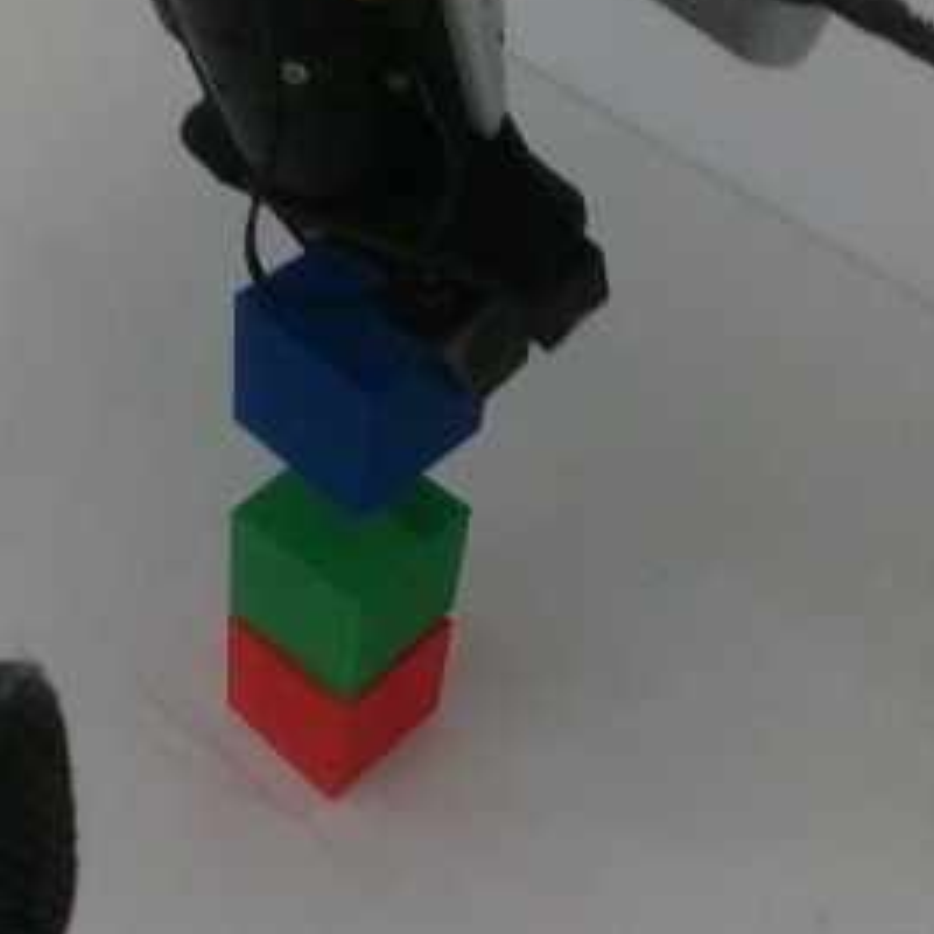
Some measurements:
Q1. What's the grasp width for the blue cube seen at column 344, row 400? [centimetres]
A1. 6.4

